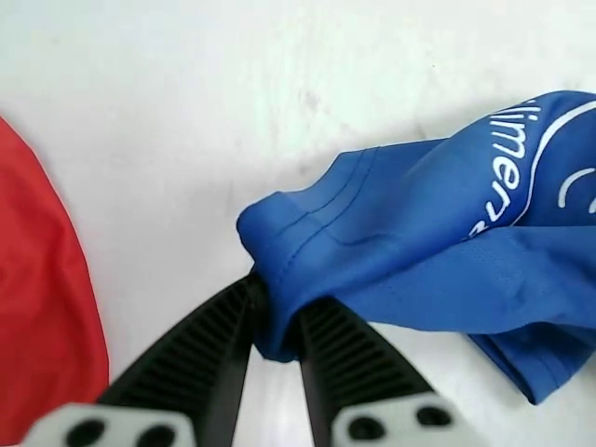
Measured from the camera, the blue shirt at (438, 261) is 5.7 inches away.
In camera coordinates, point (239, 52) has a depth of 10.2 inches.
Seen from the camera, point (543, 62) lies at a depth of 8.7 inches.
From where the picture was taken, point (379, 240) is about 5.4 inches away.
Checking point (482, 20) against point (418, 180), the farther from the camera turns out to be point (482, 20).
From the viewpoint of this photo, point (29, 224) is 9.3 inches away.
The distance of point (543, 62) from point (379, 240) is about 6.3 inches.
